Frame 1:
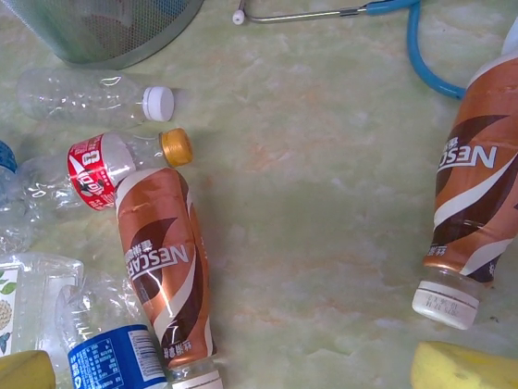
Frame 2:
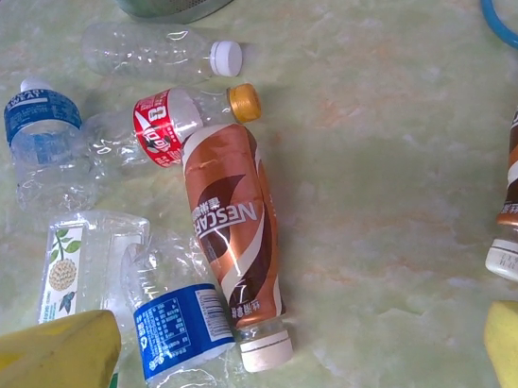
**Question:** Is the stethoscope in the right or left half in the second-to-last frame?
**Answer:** Right

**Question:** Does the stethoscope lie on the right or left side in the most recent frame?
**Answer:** Right

